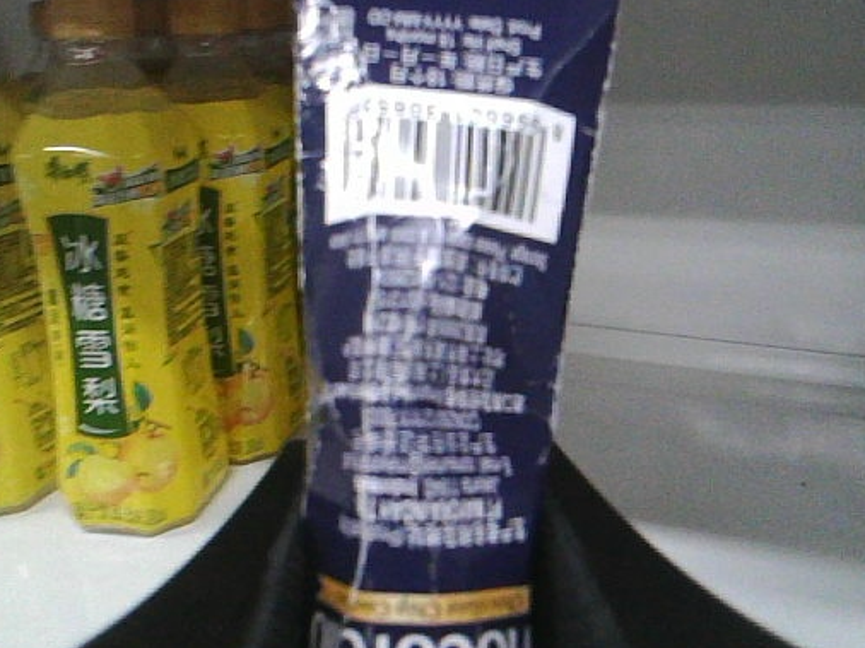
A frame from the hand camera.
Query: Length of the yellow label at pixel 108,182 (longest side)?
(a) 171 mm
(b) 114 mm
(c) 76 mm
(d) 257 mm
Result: (a) 171 mm
